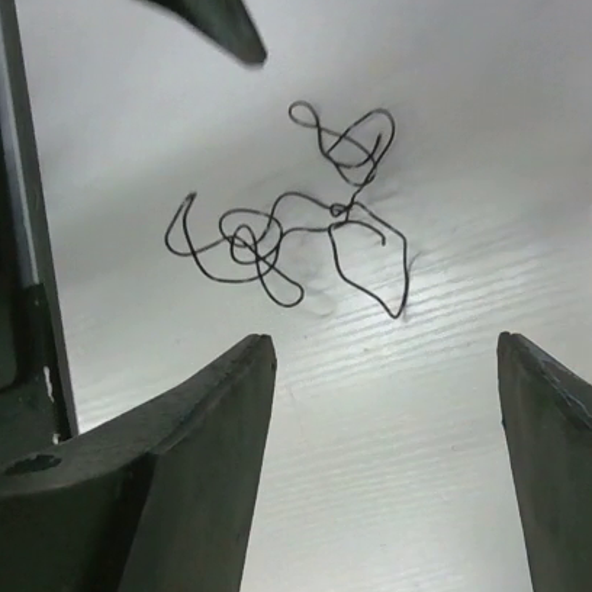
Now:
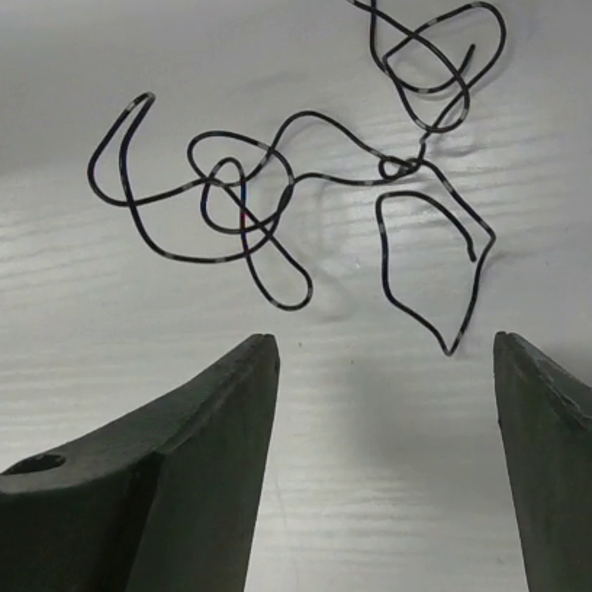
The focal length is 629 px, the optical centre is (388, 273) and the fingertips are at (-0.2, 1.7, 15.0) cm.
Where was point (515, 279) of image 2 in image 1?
[430, 265]
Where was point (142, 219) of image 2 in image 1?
[200, 261]
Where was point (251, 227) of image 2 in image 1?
[262, 262]
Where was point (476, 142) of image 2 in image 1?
[388, 189]
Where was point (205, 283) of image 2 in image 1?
[238, 300]
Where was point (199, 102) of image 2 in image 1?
[223, 196]
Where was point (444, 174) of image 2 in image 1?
[369, 208]
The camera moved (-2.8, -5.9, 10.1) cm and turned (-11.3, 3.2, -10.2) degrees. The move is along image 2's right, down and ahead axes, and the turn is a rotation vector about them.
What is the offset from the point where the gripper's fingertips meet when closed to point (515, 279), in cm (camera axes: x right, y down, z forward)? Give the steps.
Match in image 1: (430, 265)
Lens distortion: small
Corrected for the turn = (430, 265) rotated by (11.3, -3.2, 10.2) degrees = (407, 144)
Disparity in y = 144 - 279 = -135 px
Pixels from centre = 144 - 273 = -129 px
Depth = (focal length · move down - pixels from centre · move ahead) / disparity = (629 · (-5.9) - (-129) · 10.1) / (-135) = (-3711.1 - (-1302.9)) / (-135) = -2408.2 / (-135) = 17.8 cm
Right of the camera = (x - centre x) · depth / focal length = (515 - 388) · 17.8 / 629 = 3.6 cm
Down from the camera = (y - centre y) · depth / focal length = (279 - 273) · 17.8 / 629 = 0.2 cm
Offset = (right, down, depth) - fingertips = (3.6, 0.2, 17.8) - (-0.2, 1.7, 15.0) = (3.8, -1.5, 2.8) cm
Between the fingers? no
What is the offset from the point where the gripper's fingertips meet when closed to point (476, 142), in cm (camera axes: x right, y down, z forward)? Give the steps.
Match in image 1: (388, 189)
Lens distortion: small
Corrected for the turn = (388, 189) rotated by (11.3, -3.2, 10.2) degrees = (379, 56)
Disparity in x = 379 - 476 = -97 px
Pixels from centre = 379 - 388 = -9 px
Depth = (focal length · move right - pixels from centre · move ahead) / disparity = (629 · (-2.8) - (-9) · 10.1) / (-97) = (-1761.2 - (-90.9)) / (-97) = -1670.3 / (-97) = 17.2 cm
Right of the camera = (x - centre x) · depth / focal length = (476 - 388) · 17.2 / 629 = 2.4 cm
Down from the camera = (y - centre y) · depth / focal length = (142 - 273) · 17.2 / 629 = -3.6 cm
Offset = (right, down, depth) - fingertips = (2.4, -3.6, 17.2) - (-0.2, 1.7, 15.0) = (2.6, -5.3, 2.2) cm
Between the fingers? no
